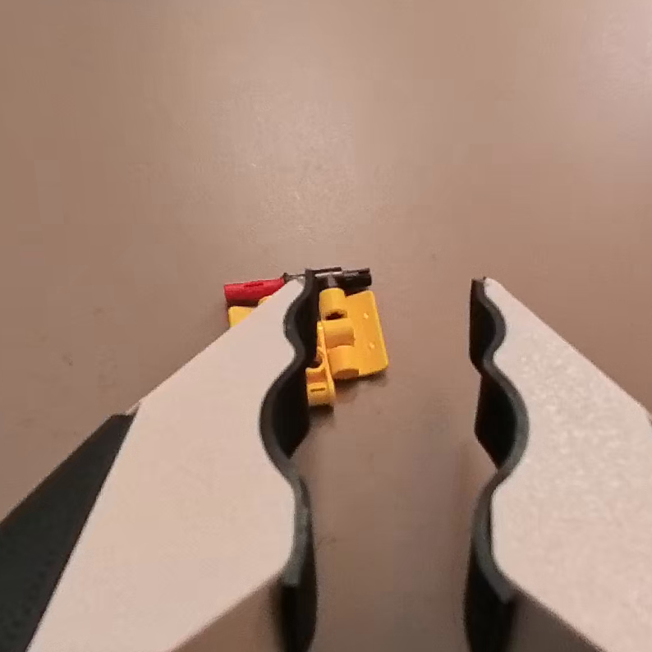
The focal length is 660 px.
Input: What is the distance between the camera and the point at (x=39, y=341)?
[A] 25.6 centimeters
[B] 17.9 centimeters
Output: [B]
Input: From the camera, how far is the point at (x=165, y=389)?
[A] 4.8 centimeters
[B] 10.1 centimeters
[C] 21.2 centimeters
Output: [B]
Input: Please compare the point at (x=55, y=293) and the point at (x=139, y=456) and say which is nearer to the camera.
[A] the point at (x=139, y=456)
[B] the point at (x=55, y=293)
Output: [A]
Input: Now find how far the point at (x=165, y=389) is from the point at (x=239, y=523).
[A] 5.7 centimeters
[B] 3.0 centimeters
Output: [B]
Input: In this picture, how far from the camera is the point at (x=505, y=136)?
[A] 21.5 centimeters
[B] 12.1 centimeters
Output: [A]
Input: Based on this photo, what's the distance between the point at (x=39, y=341) and the point at (x=55, y=293)?
Output: 1.4 centimeters
Input: Is the point at (x=239, y=523) less than 10 centimeters from the camera?
[A] No
[B] Yes
Output: [B]
